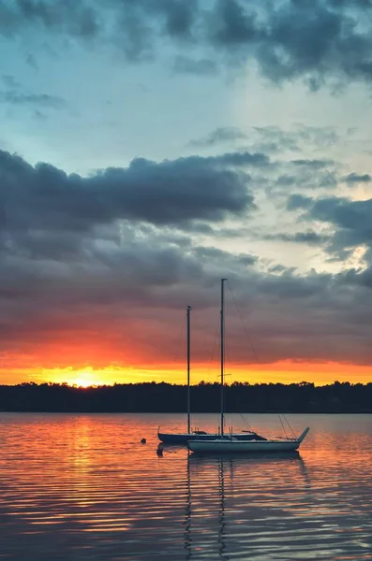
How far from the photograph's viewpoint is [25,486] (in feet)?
170

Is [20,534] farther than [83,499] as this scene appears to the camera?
No

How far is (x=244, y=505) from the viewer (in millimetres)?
41000

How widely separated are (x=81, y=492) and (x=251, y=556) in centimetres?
2287

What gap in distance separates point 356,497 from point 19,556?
24507 millimetres

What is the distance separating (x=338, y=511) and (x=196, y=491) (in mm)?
12363

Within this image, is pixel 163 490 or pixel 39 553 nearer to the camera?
pixel 39 553

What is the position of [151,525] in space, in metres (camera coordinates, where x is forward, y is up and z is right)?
(33.78, -10.71, -1.52)

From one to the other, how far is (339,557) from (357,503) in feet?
53.7

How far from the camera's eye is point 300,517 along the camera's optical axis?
36188 millimetres

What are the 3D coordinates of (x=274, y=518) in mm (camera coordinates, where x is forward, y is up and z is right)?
(35438, -10938, 4040)

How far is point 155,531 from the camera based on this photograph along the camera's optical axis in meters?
32.1

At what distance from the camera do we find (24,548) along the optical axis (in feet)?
94.6

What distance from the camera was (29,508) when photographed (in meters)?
40.3

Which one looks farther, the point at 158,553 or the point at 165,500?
the point at 165,500

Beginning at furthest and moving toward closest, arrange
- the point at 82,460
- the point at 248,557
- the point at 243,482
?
1. the point at 82,460
2. the point at 243,482
3. the point at 248,557

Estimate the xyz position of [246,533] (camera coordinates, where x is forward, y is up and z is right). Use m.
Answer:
(31.75, -10.42, 2.50)

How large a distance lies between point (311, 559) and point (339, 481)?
31.6 m

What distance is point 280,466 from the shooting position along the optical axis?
73.6m

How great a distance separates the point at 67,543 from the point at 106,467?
39.9m

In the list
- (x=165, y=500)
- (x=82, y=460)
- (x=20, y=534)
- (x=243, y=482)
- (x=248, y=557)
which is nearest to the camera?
(x=248, y=557)

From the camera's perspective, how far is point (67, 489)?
4956 cm

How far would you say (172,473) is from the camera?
63.1 m
